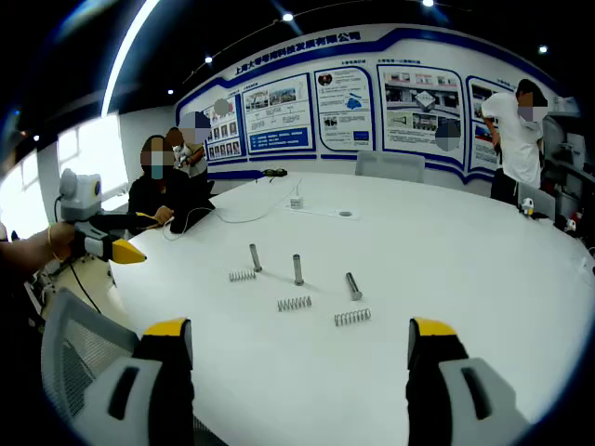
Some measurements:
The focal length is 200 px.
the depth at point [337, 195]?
766 mm.

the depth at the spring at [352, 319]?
247 mm.

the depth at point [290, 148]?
2492 mm.

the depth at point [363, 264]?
366 mm.

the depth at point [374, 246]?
420 mm.

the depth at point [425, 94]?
1348 mm.

